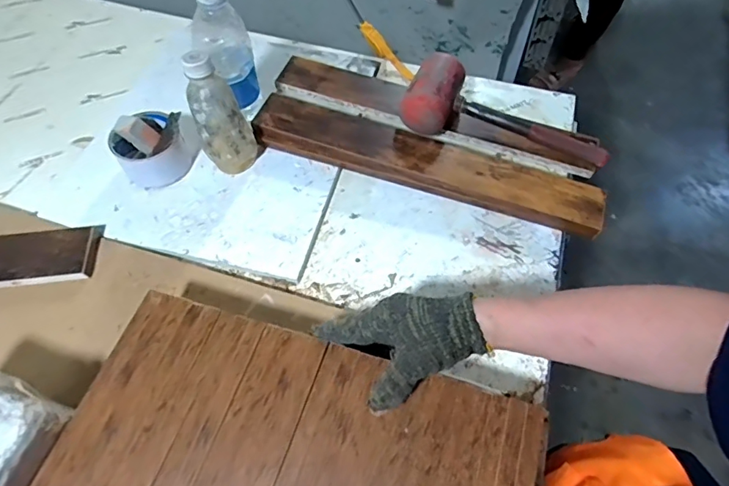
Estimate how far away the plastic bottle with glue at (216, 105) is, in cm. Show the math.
Endpoints: (183, 55), (246, 170)
Real size ≈ 15.8 cm
Size in the image = sqrt((246 - 183)^2 + (170 - 55)^2) = 131 px
Focal length ≈ 480 px
Distance = focal length * real size / size in the image = 480 * 15.8 / 131 = 57.9 cm
